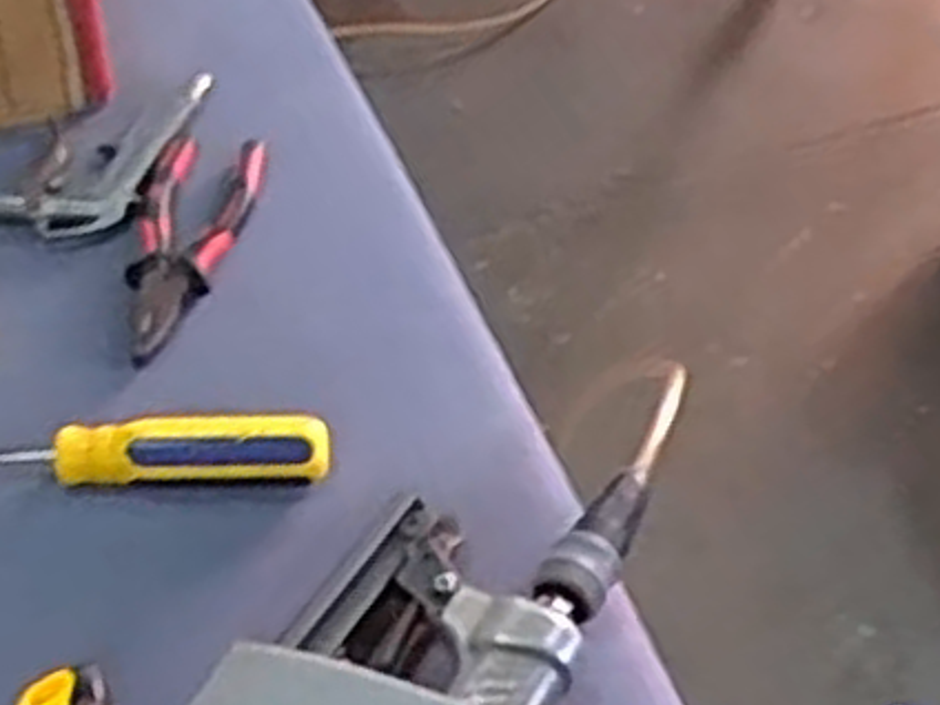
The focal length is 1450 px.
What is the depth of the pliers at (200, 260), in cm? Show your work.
Edges: (263, 141), (135, 368)
Real size across the line of sight ≈ 12.7 cm
Size in the image = sqrt((263 - 135)^2 + (368 - 141)^2) = 261 px
Distance from the camera = focal length * real size / size in the image = 1450 * 12.7 / 261 = 70.6 cm
